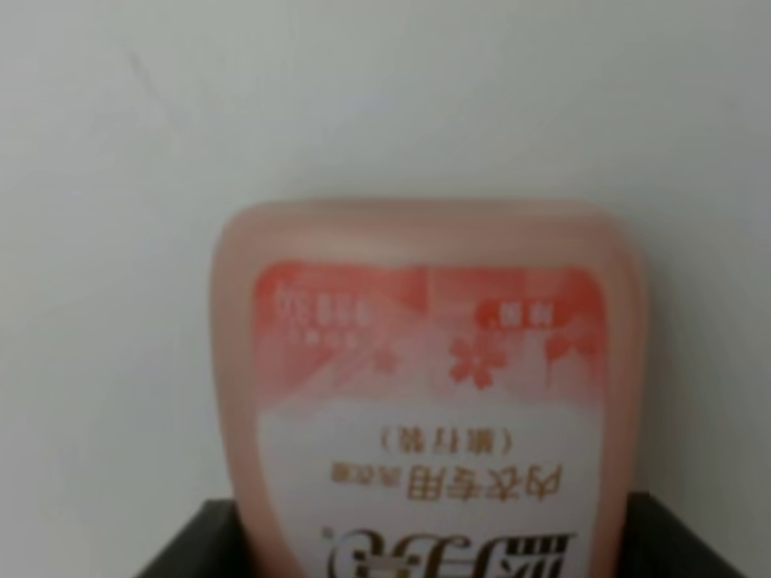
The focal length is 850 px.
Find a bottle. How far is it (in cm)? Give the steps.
Pixel: (429, 390)
Endpoints: (222, 430), (637, 430)
Size in pixels = 637 - 222 = 415 px
Real size: about 5.5 cm
Depth = focal length * real size / size in pixels = 850 * 5.5 / 415 = 11.3 cm
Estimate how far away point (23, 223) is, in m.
0.134
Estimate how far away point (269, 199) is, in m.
0.131
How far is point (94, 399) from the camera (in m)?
0.140
